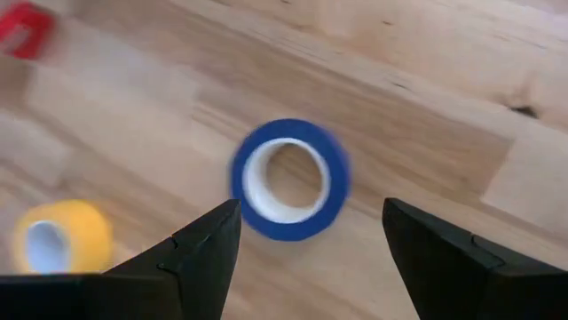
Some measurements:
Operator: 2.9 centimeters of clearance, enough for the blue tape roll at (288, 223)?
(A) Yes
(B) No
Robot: (B) No
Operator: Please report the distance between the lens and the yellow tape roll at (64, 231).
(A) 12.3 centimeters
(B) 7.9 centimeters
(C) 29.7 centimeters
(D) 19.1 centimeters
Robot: (D) 19.1 centimeters
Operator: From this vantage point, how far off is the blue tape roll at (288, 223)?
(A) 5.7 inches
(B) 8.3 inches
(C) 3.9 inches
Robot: (A) 5.7 inches
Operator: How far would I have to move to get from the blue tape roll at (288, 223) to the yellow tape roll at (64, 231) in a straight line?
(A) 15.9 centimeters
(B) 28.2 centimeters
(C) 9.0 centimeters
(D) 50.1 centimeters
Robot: (A) 15.9 centimeters
